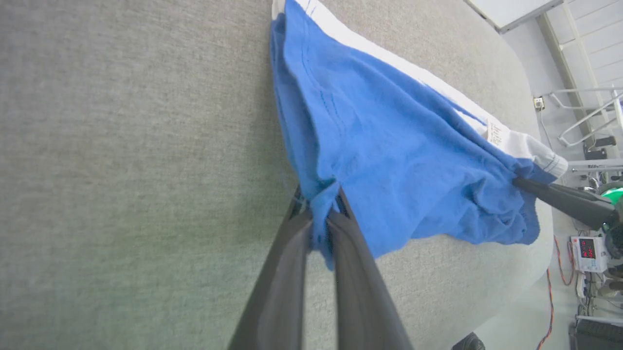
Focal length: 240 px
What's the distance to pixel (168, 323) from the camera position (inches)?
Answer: 4.3
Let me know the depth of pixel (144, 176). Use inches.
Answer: 4.2
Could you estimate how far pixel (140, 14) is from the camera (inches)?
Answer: 4.4
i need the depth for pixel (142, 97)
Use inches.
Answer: 4.3
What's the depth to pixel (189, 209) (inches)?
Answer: 4.6
